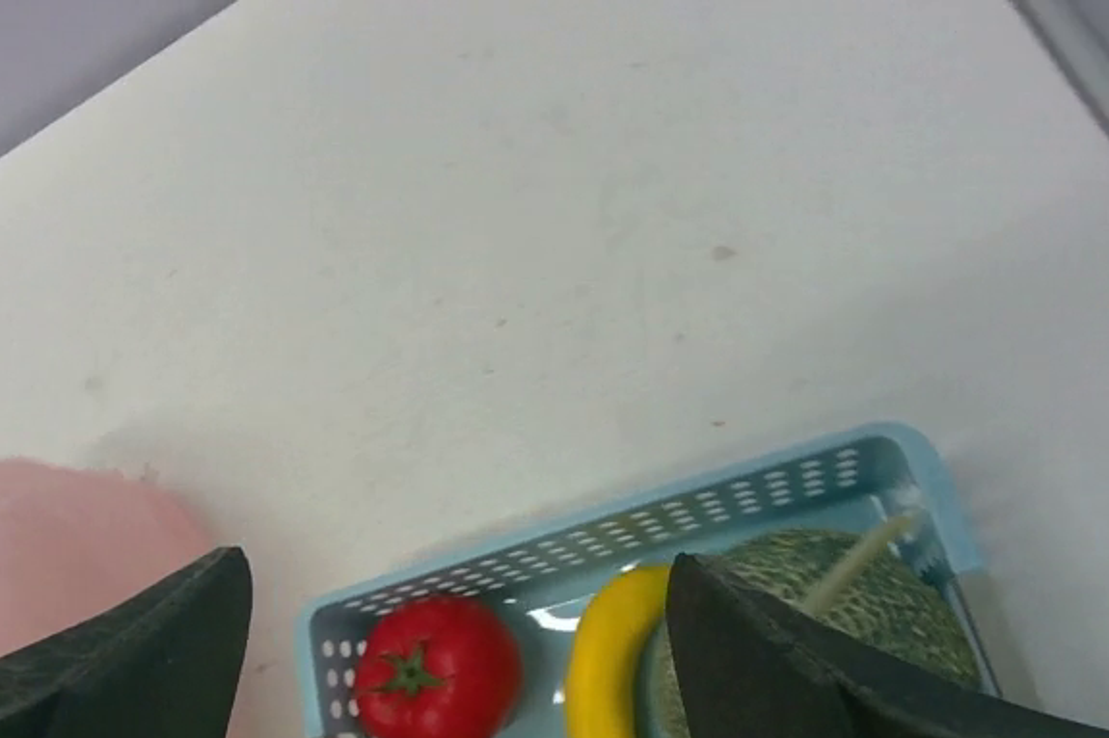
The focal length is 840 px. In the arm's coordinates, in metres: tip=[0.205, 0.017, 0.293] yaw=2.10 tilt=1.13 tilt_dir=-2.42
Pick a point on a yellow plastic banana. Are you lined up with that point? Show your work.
Yellow plastic banana: at (623, 615)
Going straight down, the gripper lands at: (692, 618)
Offset right in the picture ≈ -0.026 m
Offset up in the picture ≈ 0.000 m
Picture right, in the arm's axes = (cos(yaw), sin(yaw)) = (cos(2.10), sin(2.10)) = (-0.505, 0.863)
Picture up, in the arm's axes = (-sin(yaw), cos(yaw)) = (-0.863, -0.505)
Move = offset right × picture right + offset up × picture up = -0.026 × (-0.505, 0.863) + 0.000 × (-0.863, -0.505) = (0.013, -0.022) m
New position = tip + move = (0.205, 0.017) + (0.013, -0.022) = (0.218, -0.005) m
Distance to move = √(0.013² + (-0.022)²) = 0.026 m
Lined up (within 0.02 m)? 0.026 ≥ 0.02, so no
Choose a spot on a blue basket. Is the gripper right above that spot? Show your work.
Blue basket: at (843, 480)
Going straight down, the gripper lands at: (692, 618)
Offset right in the picture ≈ 0.075 m
Offset up in the picture ≈ 0.057 m
Picture right, in the arm's axes = (cos(yaw), sin(yaw)) = (cos(2.10), sin(2.10)) = (-0.505, 0.863)
Picture up, in the arm's axes = (-sin(yaw), cos(yaw)) = (-0.863, -0.505)
Move = offset right × picture right + offset up × picture up = 0.075 × (-0.505, 0.863) + 0.057 × (-0.863, -0.505) = (-0.087, 0.036) m
New position = tip + move = (0.205, 0.017) + (-0.087, 0.036) = (0.118, 0.053) m
Distance to move = √((-0.087)² + 0.036²) = 0.094 m
Lined up (within 0.02 m)? 0.094 ≥ 0.02, so no
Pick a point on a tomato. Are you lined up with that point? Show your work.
Tomato: at (440, 665)
Going straight down, the gripper lands at: (692, 618)
Offset right in the picture ≈ -0.106 m
Offset up in the picture ≈ -0.023 m
Picture right, in the arm's axes = (cos(yaw), sin(yaw)) = (cos(2.10), sin(2.10)) = (-0.505, 0.863)
Picture up, in the arm's axes = (-sin(yaw), cos(yaw)) = (-0.863, -0.505)
Move = offset right × picture right + offset up × picture up = -0.106 × (-0.505, 0.863) + (-0.023) × (-0.863, -0.505) = (0.073, -0.080) m
New position = tip + move = (0.205, 0.017) + (0.073, -0.080) = (0.278, -0.063) m
Distance to move = √(0.073² + (-0.080)²) = 0.108 m
Lined up (within 0.02 m)? 0.108 ≥ 0.02, so no
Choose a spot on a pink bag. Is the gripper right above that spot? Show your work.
Pink bag: at (26, 544)
Going straight down, the gripper lands at: (692, 618)
Offset right in the picture ≈ -0.331 m
Offset up in the picture ≈ 0.040 m
Picture right, in the arm's axes = (cos(yaw), sin(yaw)) = (cos(2.10), sin(2.10)) = (-0.505, 0.863)
Picture up, in the arm's axes = (-sin(yaw), cos(yaw)) = (-0.863, -0.505)
Move = offset right × picture right + offset up × picture up = -0.331 × (-0.505, 0.863) + 0.040 × (-0.863, -0.505) = (0.133, -0.306) m
New position = tip + move = (0.205, 0.017) + (0.133, -0.306) = (0.338, -0.289) m
Distance to move = √(0.133² + (-0.306)²) = 0.334 m
Lined up (within 0.02 m)? 0.334 ≥ 0.02, so no
